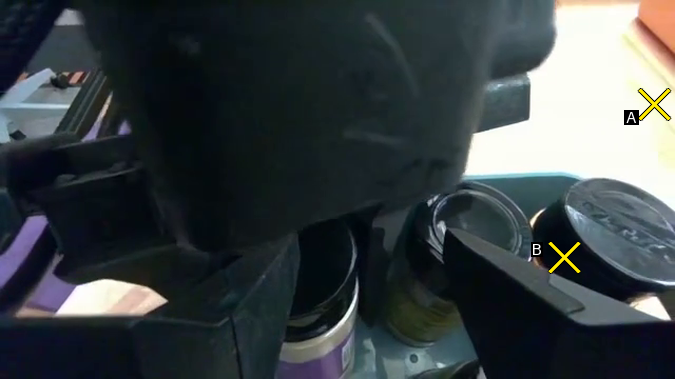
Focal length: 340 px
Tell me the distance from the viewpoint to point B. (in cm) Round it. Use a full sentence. From where the picture was taken, point B is about 13 cm away.
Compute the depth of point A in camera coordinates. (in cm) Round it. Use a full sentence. Seen from the camera, point A lies at a depth of 29 cm.
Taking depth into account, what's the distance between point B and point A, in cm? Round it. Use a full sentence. The vector from point B to point A has a length of 26 cm.
